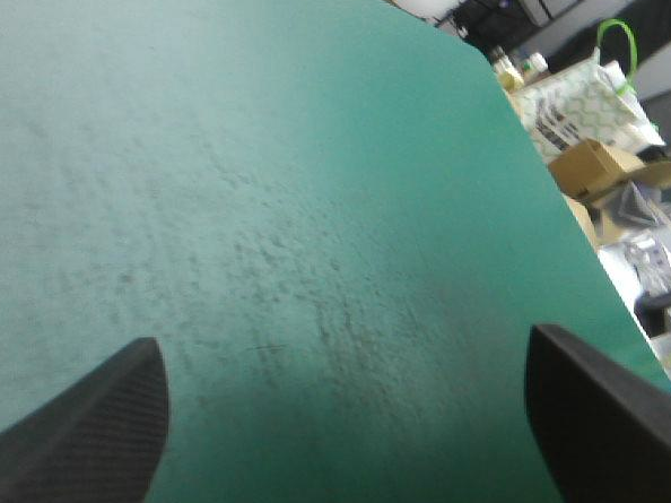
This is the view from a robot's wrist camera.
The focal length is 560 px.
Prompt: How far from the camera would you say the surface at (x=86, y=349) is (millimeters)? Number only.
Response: 233

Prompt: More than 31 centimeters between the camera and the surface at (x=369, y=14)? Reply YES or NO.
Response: YES.

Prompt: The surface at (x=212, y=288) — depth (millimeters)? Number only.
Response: 292

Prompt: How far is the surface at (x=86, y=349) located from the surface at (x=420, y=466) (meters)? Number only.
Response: 0.205

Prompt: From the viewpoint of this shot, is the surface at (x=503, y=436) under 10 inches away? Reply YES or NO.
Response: NO.

